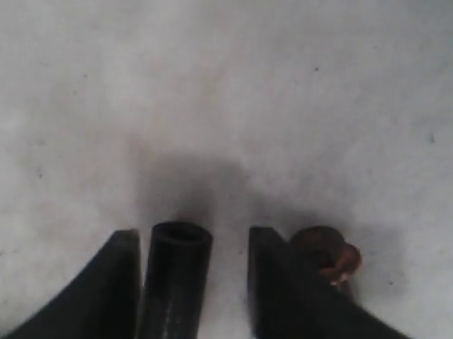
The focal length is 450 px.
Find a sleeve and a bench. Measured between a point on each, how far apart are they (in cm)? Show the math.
Sleeve: pixel (174, 290), depth ~ 12.4 cm
Bench: pixel (261, 72), depth ~ 13.7 cm
Gap in the image plane ~ 6.7 cm
Depth gap = 13.7 - 12.4 = 1.3 cm
Straight-line distance = sqrt(gap in the image plane**2 + depth gap**2) = sqrt(6.7**2 + 1.3**2) = 6.8 cm
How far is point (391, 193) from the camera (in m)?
0.135
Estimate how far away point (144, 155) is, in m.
0.145
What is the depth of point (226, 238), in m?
0.143
